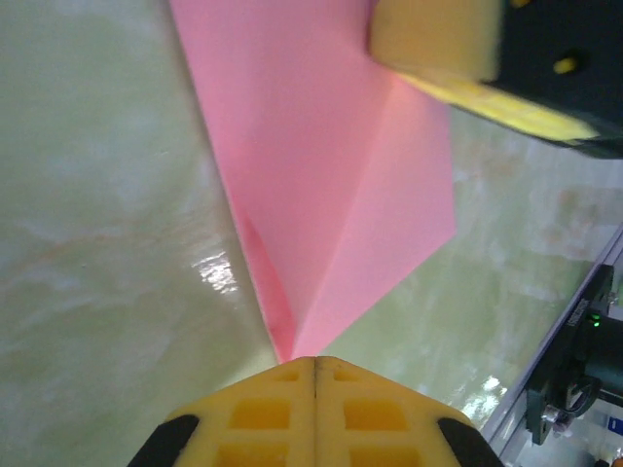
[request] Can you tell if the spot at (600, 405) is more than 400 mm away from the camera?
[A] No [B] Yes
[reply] [B]
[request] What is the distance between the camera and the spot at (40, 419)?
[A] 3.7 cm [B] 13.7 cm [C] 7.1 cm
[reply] [C]
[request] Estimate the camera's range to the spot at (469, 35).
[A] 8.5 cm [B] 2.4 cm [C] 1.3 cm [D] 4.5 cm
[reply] [A]
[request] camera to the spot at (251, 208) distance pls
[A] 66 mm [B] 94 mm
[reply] [B]
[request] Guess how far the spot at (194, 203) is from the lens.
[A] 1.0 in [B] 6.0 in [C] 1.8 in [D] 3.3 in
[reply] [D]
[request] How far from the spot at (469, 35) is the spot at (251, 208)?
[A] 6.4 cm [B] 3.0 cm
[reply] [A]
